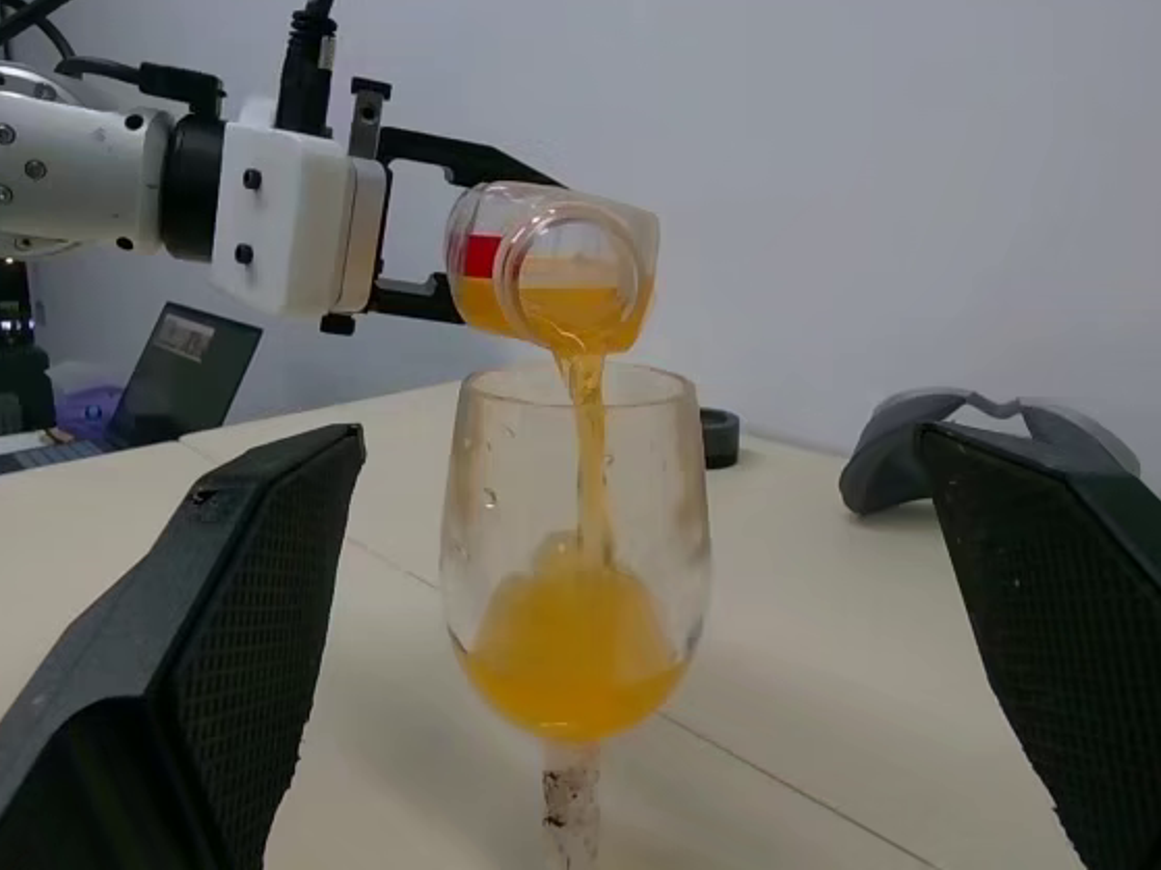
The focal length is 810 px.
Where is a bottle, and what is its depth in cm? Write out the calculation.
Position in the image: (551, 266)
Edge pixels: (447, 242), (650, 295)
Span in the image = √((650 - 447)² + (295 - 242)²) = 210 px
Physical span ≈ 5.8 cm
Distance from the camera = focal length × physical span / span in the image = 810 × 5.8 / 210 = 22.4 cm
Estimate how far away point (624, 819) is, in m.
0.271
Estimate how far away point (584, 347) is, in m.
0.212
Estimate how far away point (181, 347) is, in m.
0.924
